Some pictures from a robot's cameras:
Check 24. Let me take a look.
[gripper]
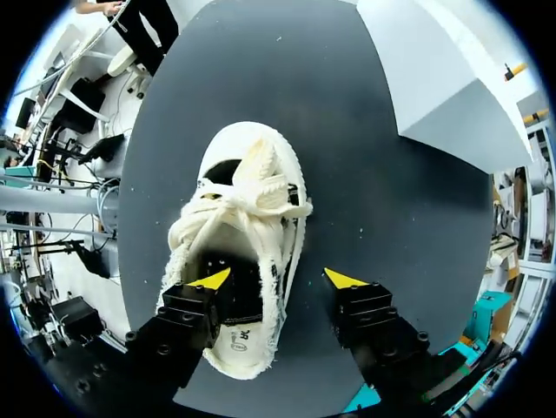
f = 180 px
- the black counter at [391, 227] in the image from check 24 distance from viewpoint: 7.2 in
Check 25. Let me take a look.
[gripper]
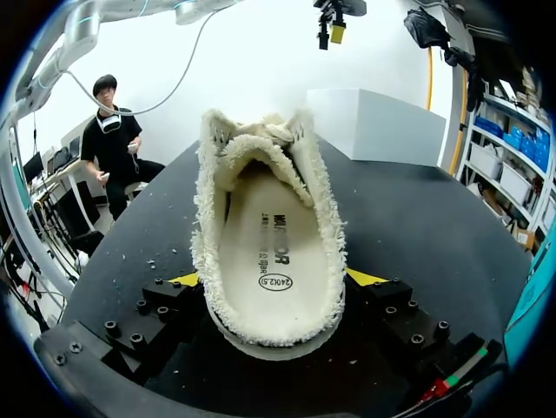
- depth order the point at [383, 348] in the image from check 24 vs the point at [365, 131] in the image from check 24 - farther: the point at [365, 131] in the image from check 24
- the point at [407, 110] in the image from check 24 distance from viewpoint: 6.2 in
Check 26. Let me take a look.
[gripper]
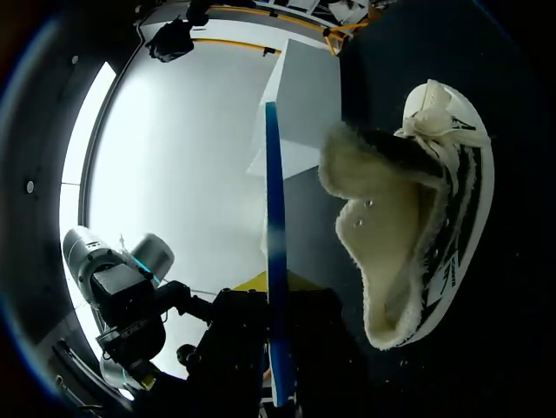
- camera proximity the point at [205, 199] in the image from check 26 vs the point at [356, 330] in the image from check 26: the point at [356, 330] in the image from check 26
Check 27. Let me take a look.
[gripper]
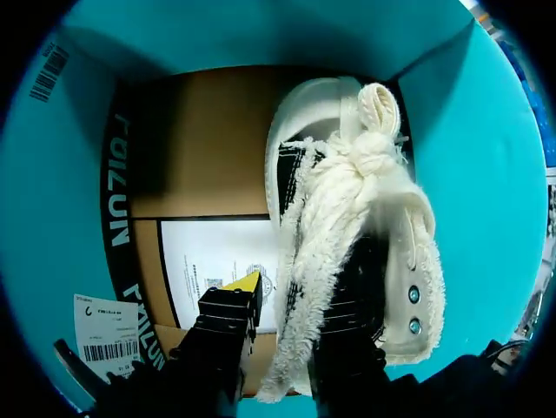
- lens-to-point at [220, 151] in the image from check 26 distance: 57.1 in
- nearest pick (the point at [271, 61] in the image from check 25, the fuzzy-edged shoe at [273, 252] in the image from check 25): the fuzzy-edged shoe at [273, 252] in the image from check 25
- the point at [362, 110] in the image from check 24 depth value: 7.3 in
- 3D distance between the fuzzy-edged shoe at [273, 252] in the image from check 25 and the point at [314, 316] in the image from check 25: 1.8 in
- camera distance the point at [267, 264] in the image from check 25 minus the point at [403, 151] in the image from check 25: -9.0 in
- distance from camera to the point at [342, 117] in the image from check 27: 3.2 in
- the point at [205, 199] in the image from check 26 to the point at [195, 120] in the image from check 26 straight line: 28.0 in
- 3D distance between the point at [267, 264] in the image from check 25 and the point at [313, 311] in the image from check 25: 1.5 in
